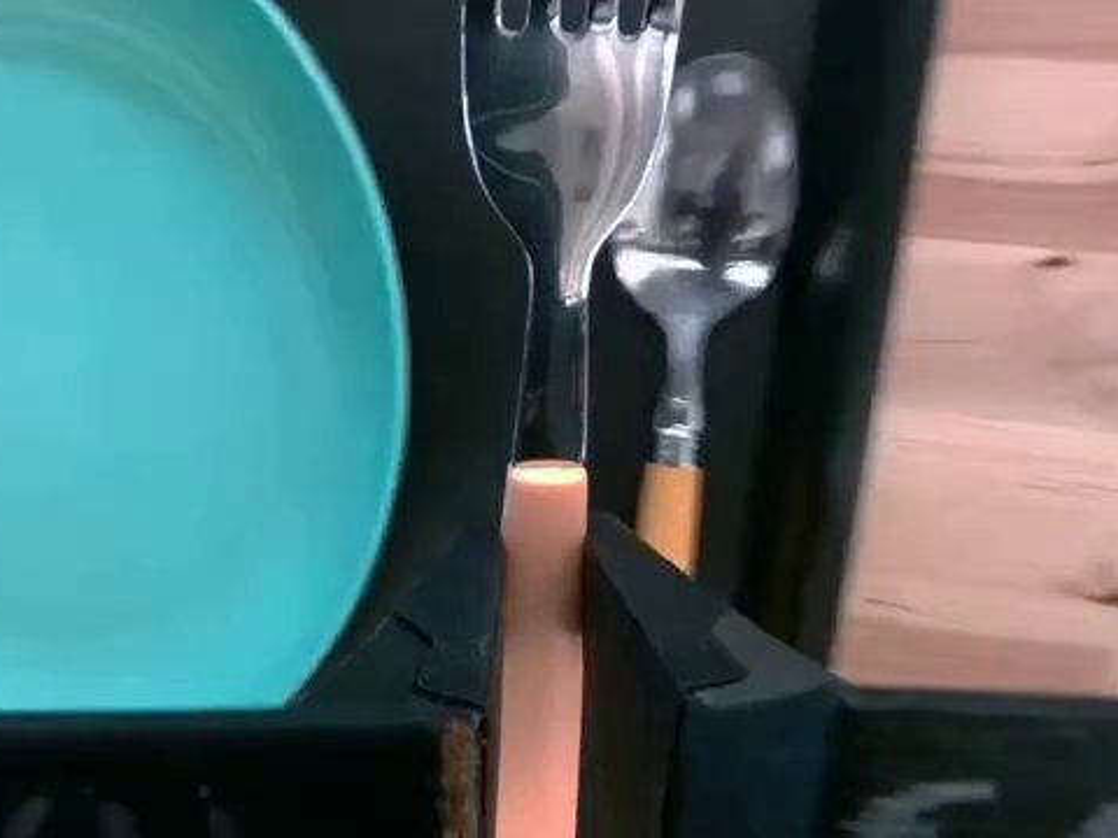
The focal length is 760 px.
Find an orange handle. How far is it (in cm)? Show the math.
Location: (669, 513)
Edge pixels: (638, 515), (698, 521)
Apparent span = √((698 - 638)² + (521 - 515)²) = 60 px
True span ≈ 1.6 cm
Distance = focal length · true span / apparent span = 760 · 1.6 / 60 = 20.3 cm
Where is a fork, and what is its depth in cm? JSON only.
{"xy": [567, 80], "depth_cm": 10.8}
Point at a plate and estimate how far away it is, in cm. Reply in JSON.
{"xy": [59, 345], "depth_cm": 22.7}
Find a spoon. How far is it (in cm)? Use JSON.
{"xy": [706, 224], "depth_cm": 18.7}
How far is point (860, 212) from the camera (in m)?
0.177
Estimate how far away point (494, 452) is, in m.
0.215
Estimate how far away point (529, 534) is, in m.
0.097
